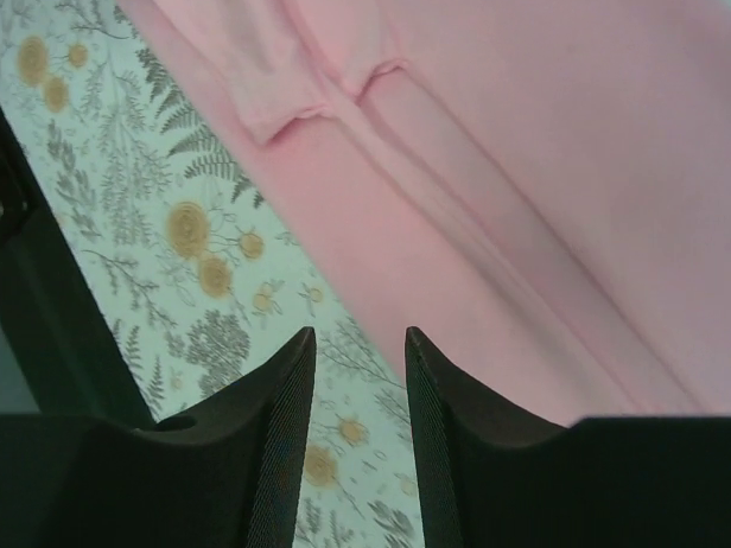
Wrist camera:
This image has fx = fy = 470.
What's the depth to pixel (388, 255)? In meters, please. 0.277 m from the camera.
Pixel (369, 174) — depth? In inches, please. Around 10.9 in.
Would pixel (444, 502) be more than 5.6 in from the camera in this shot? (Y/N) N
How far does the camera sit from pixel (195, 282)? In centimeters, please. 33.5 cm from the camera.
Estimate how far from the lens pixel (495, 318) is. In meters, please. About 0.256 m from the camera.
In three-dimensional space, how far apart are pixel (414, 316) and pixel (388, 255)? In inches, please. About 1.5 in apart.
